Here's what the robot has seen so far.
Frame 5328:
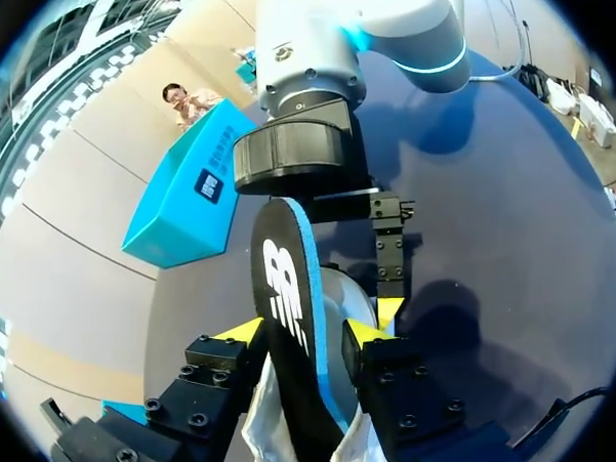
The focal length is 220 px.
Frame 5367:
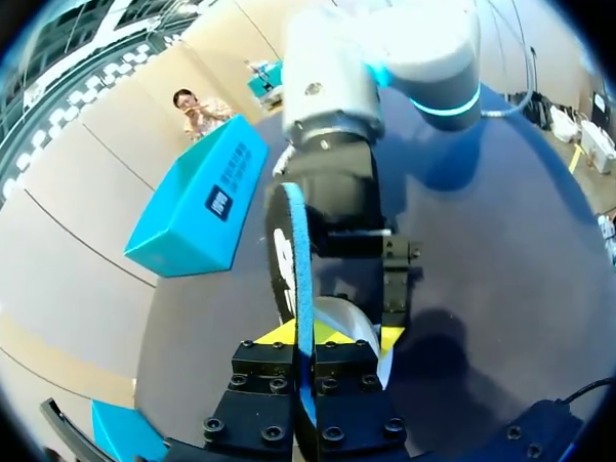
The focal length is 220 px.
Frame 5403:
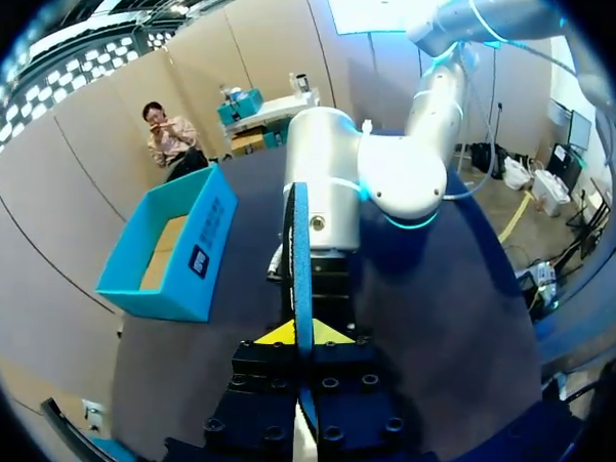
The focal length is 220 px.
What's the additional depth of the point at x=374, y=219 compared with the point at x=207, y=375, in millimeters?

158

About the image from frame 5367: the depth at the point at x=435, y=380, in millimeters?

147

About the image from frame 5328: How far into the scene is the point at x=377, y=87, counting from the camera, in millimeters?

369

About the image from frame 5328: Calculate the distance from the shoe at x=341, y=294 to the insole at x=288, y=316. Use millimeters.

42

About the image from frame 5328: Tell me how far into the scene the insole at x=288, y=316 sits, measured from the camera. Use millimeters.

105

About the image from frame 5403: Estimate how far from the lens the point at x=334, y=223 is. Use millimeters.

229

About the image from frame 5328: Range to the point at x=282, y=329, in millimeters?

111

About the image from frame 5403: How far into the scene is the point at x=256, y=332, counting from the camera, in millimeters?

352

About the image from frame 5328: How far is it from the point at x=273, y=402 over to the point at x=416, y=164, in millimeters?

292

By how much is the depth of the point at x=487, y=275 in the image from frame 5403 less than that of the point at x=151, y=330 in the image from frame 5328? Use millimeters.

110

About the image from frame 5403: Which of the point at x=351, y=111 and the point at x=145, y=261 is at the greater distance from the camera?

point at x=351, y=111

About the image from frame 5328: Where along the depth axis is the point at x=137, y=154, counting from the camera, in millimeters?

1462

